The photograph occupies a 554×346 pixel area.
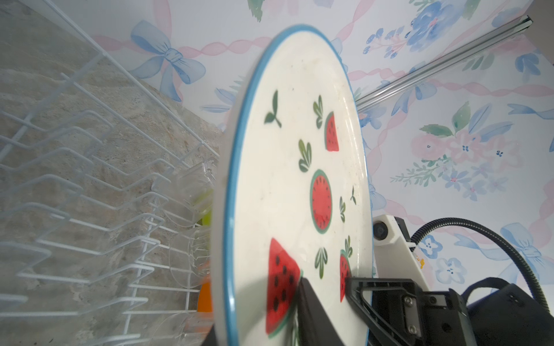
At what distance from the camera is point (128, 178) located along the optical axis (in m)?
0.295

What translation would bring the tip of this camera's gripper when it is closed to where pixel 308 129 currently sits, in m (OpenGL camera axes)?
(0.024, 0.080, -0.031)

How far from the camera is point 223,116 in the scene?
590mm

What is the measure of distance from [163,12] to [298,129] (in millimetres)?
372

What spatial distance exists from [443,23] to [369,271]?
690 millimetres

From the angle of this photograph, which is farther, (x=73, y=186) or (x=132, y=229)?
(x=132, y=229)

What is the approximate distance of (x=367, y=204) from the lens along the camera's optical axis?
22.3cm

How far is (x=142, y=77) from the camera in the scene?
401mm

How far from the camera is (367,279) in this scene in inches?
6.75

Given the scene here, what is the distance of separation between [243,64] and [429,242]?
2.336 feet

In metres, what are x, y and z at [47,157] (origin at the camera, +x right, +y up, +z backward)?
(-0.256, 0.022, -0.220)

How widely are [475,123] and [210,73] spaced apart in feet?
2.596

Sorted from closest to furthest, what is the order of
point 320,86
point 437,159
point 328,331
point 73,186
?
point 328,331, point 320,86, point 73,186, point 437,159

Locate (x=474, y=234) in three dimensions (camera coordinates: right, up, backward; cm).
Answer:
(57.7, -15.0, -55.0)

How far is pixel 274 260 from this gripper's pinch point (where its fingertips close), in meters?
0.021

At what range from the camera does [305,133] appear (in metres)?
0.120

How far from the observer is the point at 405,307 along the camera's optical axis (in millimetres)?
178

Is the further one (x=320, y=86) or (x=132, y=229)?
(x=132, y=229)

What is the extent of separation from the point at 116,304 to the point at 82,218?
0.103 meters

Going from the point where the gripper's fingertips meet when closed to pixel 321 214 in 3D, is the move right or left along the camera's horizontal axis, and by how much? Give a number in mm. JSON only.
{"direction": "right", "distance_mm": 35}

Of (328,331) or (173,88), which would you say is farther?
(173,88)

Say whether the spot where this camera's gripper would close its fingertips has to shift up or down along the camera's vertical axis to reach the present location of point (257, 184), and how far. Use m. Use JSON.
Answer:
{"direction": "up", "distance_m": 0.048}

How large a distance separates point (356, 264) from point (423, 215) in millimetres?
578

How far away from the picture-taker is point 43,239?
0.195 m

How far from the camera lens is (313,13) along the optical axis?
40.2cm

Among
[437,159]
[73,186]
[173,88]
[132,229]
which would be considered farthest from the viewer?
[437,159]

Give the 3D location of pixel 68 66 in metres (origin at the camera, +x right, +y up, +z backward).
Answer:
(-0.290, 0.149, -0.276)
